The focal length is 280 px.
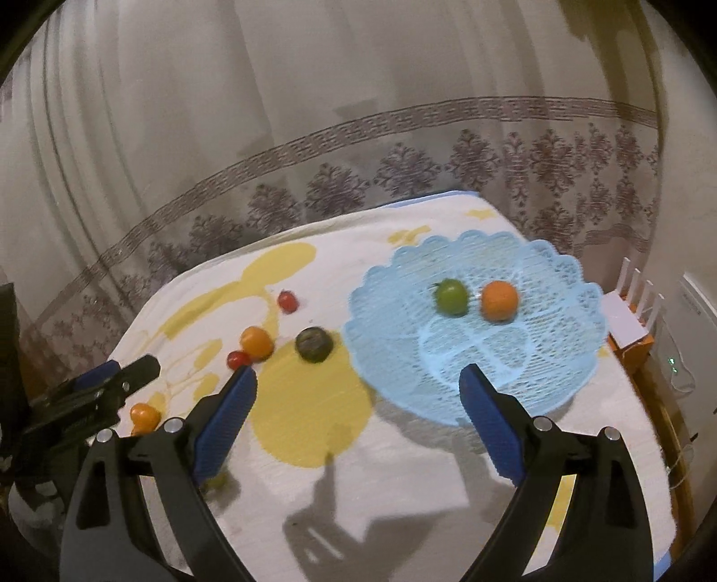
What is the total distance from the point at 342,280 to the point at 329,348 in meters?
0.12

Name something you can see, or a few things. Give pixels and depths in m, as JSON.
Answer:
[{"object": "blue basket", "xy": [538, 358], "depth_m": 0.189}, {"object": "orange", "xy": [498, 300], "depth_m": 0.222}, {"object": "green fruit", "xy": [451, 297], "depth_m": 0.249}]

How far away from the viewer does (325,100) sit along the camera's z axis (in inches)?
17.31

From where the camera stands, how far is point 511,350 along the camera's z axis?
0.681ft

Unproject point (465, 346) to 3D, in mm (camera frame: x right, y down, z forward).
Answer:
(96, 47, 227)

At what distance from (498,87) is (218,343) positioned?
625mm

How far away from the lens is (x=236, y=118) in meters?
0.45

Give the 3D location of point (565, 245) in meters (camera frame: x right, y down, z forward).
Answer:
(0.487, -0.111, 0.500)

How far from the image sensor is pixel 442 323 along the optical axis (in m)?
0.26

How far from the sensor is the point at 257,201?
1.889 feet

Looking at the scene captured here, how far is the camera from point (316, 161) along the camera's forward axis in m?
0.52

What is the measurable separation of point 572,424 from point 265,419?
269 millimetres

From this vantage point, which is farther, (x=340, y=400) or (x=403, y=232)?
(x=403, y=232)

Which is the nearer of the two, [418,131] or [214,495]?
[214,495]

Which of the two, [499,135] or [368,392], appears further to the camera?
[499,135]

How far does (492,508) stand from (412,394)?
0.341 ft

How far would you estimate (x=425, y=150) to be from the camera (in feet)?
1.65

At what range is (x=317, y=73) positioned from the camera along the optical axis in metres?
0.40
